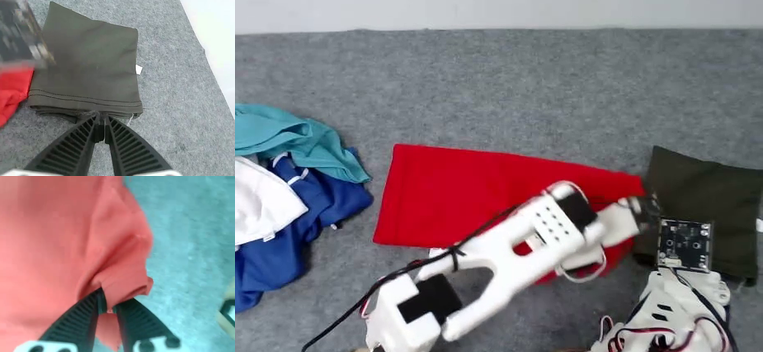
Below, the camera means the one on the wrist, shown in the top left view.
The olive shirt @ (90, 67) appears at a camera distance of 26 cm.
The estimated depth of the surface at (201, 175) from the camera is 32 cm.
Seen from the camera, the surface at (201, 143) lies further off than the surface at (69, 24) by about 8 cm.
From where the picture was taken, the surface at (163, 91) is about 35 cm away.
